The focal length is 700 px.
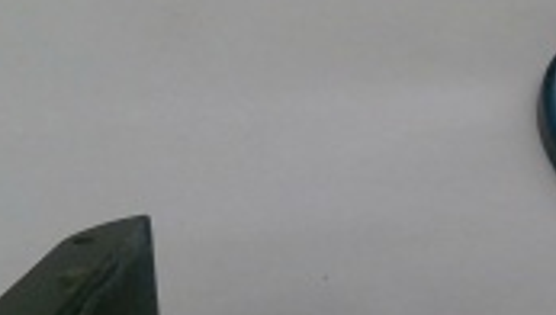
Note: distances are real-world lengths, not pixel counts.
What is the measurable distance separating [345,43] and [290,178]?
74mm

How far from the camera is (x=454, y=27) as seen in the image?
0.276 metres

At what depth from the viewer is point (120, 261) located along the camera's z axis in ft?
0.280

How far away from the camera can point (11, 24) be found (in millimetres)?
262

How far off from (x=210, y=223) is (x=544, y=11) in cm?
17.7

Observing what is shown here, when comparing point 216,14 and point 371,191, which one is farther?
point 216,14

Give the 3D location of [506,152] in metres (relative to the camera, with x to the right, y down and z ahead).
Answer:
(0.075, -0.002, 0.224)

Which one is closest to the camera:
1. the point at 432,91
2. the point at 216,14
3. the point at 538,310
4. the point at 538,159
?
the point at 538,310

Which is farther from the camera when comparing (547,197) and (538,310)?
(547,197)

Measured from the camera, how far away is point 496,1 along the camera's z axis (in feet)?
0.958

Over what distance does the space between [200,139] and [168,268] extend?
0.051 metres

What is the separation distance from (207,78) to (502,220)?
4.29 inches

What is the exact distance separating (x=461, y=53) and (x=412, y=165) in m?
0.067

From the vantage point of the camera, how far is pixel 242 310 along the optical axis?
17.7 centimetres

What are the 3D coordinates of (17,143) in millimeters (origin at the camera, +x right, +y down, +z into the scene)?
(-77, -4, 218)

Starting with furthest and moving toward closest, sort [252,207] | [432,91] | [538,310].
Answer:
[432,91]
[252,207]
[538,310]

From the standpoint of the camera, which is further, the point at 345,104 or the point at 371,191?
the point at 345,104

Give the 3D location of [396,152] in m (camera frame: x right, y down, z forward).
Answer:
(0.038, -0.001, 0.222)

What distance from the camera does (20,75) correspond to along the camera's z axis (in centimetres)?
24.1

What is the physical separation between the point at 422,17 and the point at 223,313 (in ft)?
0.515

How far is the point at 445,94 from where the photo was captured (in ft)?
0.802

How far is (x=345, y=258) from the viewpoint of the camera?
0.190 m

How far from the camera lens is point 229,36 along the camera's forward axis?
26.3 cm
